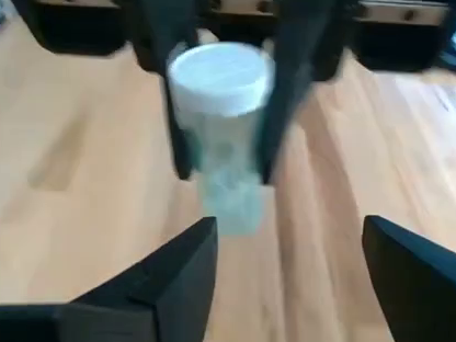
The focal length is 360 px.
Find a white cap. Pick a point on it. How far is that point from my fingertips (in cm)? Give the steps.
Where the fingertips would meet: at (297, 230), depth ≈ 10.9 cm
White cap: at (219, 73), depth ≈ 8.3 cm
Forward = object depth - fingertip depth = 8.3 - 10.9 = -2.6 cm
Right of the fingertips ≈ -2.1 cm
Down from the fingertips ≈ -4.1 cm
Straight-line distance = √(forward² + right² + down²) = √((-2.6)² + (-2.1)² + (-4.1)²) = 5.3 cm
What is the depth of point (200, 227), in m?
0.096
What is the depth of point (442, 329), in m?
0.069
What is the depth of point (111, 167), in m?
0.314
